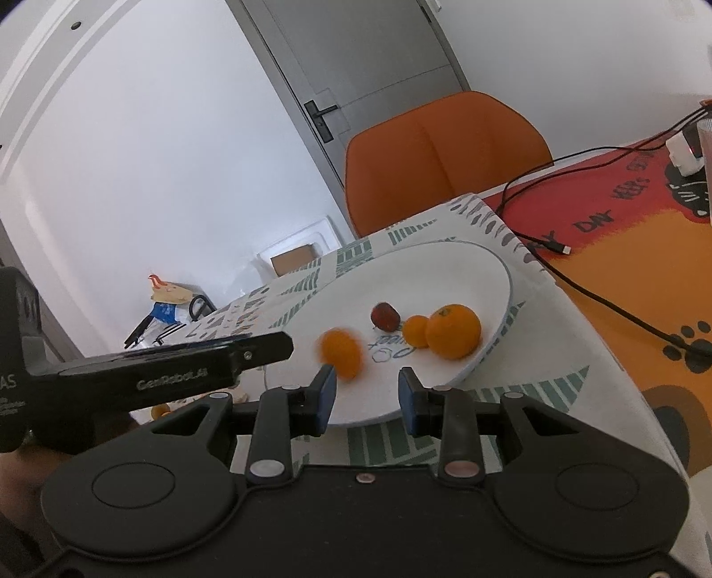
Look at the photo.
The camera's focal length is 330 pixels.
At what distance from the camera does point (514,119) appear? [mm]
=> About 609 millimetres
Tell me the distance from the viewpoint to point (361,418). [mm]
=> About 179 millimetres
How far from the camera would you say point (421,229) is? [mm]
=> About 446 millimetres
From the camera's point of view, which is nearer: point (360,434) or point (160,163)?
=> Point (360,434)
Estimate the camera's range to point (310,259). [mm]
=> About 1780 millimetres
